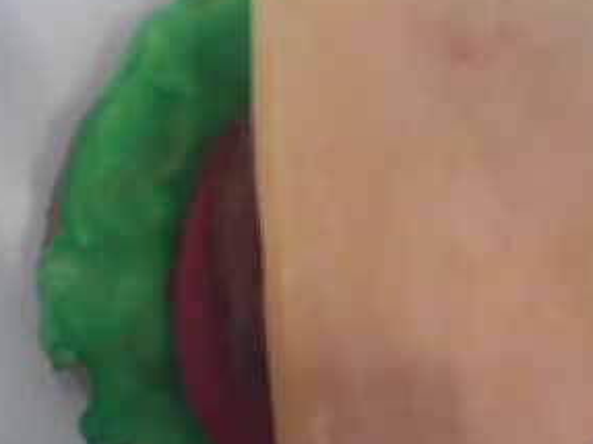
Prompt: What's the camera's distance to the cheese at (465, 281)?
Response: 14.2 cm

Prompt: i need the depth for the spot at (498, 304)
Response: 14.6 cm

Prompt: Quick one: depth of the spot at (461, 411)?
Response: 14.2 cm

